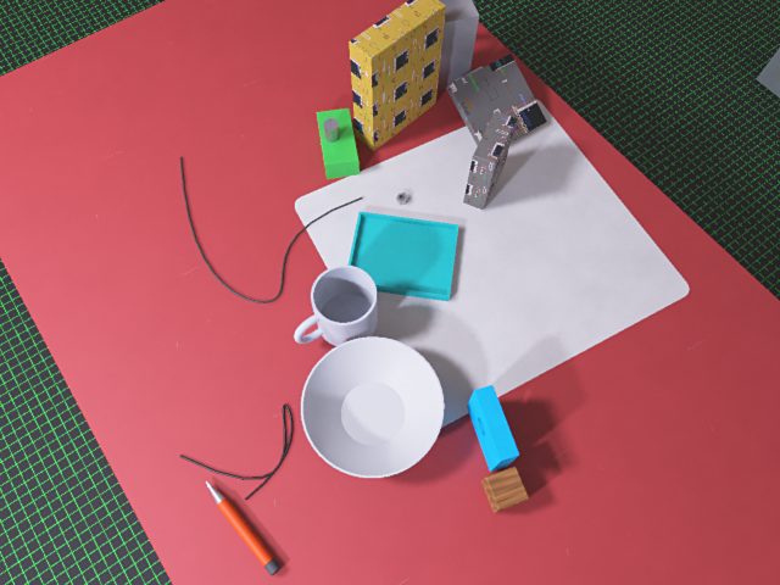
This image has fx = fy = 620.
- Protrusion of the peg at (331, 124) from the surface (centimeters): 2.9
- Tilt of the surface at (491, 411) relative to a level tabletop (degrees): 1
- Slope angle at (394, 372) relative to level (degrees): 43
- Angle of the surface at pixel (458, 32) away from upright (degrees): 0
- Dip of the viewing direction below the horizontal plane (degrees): 65
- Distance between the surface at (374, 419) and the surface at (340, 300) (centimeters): 17.4
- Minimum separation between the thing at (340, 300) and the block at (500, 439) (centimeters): 15.6
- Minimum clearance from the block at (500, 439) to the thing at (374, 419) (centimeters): 3.5
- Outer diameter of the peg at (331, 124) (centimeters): 2.2
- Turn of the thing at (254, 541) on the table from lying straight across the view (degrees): 47
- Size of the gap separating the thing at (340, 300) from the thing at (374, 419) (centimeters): 0.9
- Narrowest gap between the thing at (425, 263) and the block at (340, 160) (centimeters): 7.1
